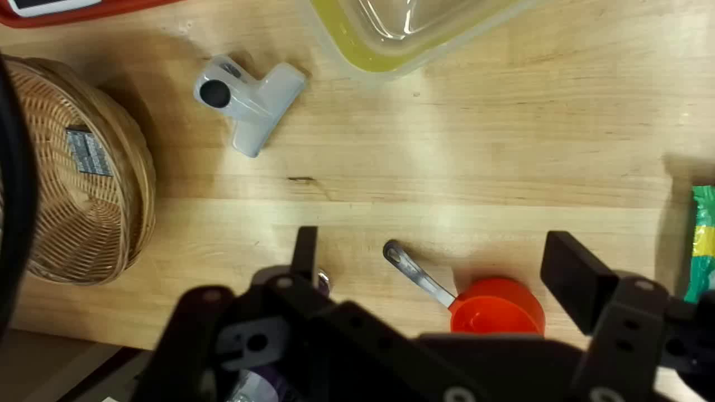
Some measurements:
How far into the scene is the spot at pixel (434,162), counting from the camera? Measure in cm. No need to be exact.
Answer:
32 centimeters
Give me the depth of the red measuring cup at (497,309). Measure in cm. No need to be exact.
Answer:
35 centimeters
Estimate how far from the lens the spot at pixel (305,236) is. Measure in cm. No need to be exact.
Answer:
15 centimeters
